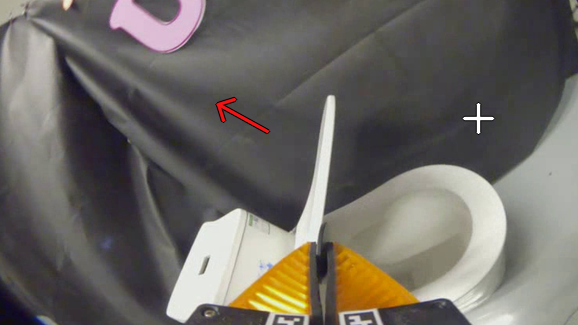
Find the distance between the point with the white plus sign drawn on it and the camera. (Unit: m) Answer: 0.478 metres.
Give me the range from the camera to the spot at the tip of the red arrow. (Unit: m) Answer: 0.581 metres.
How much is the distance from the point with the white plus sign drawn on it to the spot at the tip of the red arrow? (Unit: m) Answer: 0.639 metres.
